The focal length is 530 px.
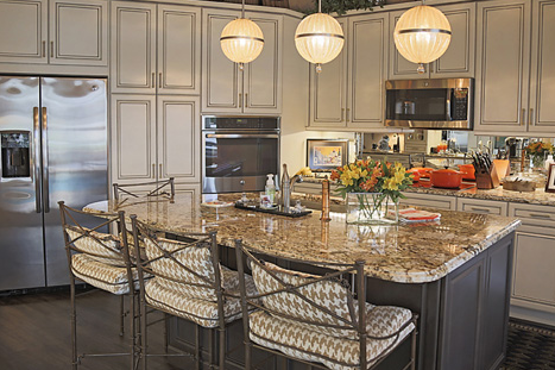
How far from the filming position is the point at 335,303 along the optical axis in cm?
186

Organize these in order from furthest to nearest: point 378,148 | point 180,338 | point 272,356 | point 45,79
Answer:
1. point 378,148
2. point 45,79
3. point 180,338
4. point 272,356

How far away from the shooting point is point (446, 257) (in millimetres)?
2169

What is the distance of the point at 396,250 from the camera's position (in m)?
2.27

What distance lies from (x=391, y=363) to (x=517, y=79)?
9.48 ft

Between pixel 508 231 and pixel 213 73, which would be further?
pixel 213 73

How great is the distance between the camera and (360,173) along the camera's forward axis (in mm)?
2699

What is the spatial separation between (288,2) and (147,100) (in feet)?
5.94

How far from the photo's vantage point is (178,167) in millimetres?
4938

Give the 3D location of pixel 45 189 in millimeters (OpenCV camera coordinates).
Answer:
(-1917, 38, 4433)

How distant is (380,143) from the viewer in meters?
5.44

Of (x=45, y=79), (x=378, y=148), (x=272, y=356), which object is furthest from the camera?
(x=378, y=148)

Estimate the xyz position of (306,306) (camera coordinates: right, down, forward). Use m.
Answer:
(0.10, 0.44, 1.95)

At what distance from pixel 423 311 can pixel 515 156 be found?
9.50ft

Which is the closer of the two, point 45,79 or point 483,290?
point 483,290

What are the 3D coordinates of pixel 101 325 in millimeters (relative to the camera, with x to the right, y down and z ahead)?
(-1239, 986, 3811)

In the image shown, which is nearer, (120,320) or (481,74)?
(120,320)

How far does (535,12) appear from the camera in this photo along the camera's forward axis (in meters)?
4.12

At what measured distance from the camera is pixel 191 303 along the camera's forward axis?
2.40 meters

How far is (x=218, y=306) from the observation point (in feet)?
7.61

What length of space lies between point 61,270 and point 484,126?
378 centimetres

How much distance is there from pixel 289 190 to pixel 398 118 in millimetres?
2147

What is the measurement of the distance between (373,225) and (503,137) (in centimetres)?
244
